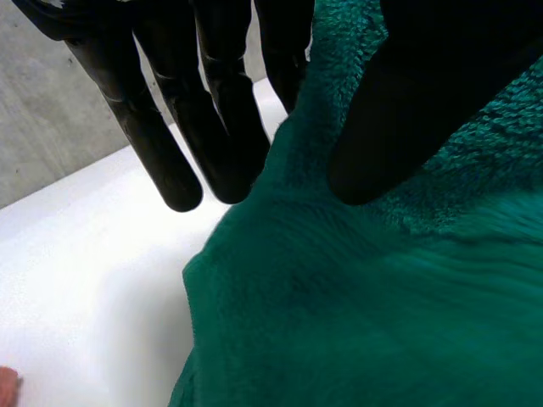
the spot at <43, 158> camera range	49 centimetres
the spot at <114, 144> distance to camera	54 centimetres
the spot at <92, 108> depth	51 centimetres
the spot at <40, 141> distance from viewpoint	48 centimetres
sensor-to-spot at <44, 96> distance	46 centimetres
